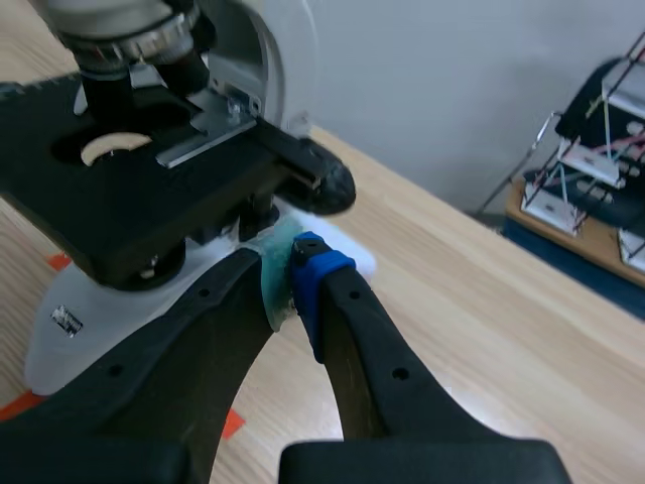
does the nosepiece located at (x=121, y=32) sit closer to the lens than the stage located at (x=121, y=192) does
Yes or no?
Yes

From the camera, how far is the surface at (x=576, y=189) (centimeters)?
114.7 centimeters.

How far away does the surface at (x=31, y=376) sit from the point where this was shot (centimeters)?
The depth is 27.1 centimeters.

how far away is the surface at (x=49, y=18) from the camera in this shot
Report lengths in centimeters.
Depth: 15.0 centimeters.

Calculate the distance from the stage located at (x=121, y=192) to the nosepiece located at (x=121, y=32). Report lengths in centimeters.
Somewhere around 7.0 centimeters.

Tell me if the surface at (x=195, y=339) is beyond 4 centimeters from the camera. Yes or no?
Yes

